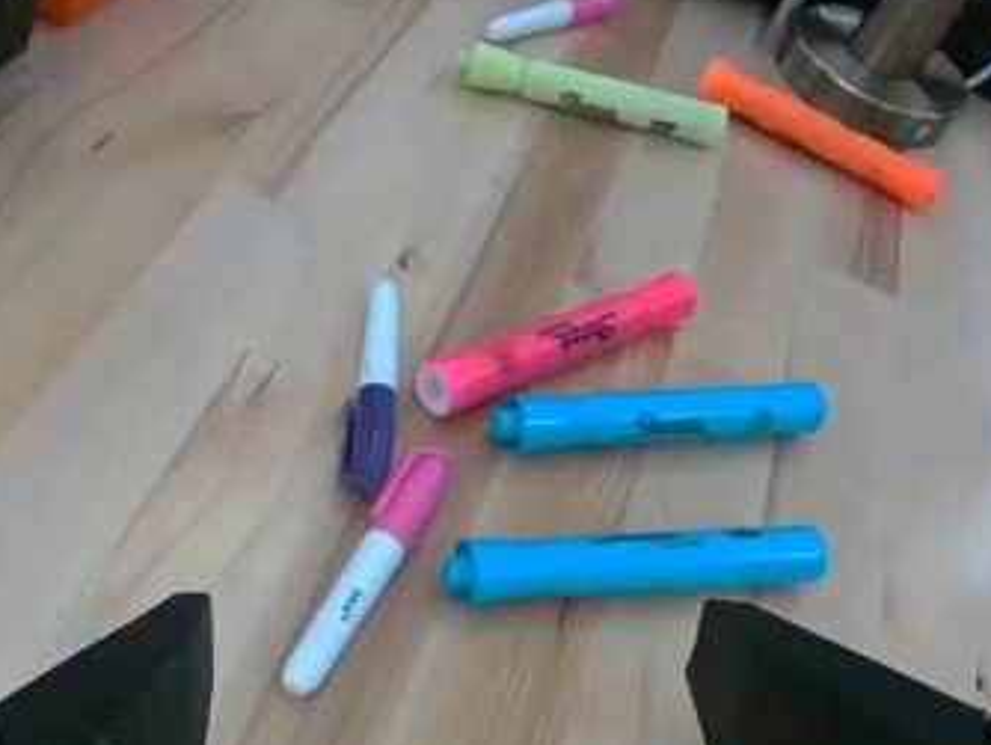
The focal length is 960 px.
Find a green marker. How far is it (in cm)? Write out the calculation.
Position in the image: (597, 96)
Edge pixels: (462, 61), (724, 128)
Apparent span = sqrt((724 - 462)^2 + (128 - 61)^2) = 270 px
Physical span ≈ 12.2 cm
Distance from the camera = focal length * physical span / apparent span = 960 * 12.2 / 270 = 43.4 cm
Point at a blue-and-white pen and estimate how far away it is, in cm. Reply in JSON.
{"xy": [369, 449], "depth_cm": 28.4}
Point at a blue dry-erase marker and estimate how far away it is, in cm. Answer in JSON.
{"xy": [710, 559], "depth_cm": 28.1}
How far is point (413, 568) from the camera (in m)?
0.276
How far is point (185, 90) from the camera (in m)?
0.378
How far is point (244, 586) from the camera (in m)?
0.261
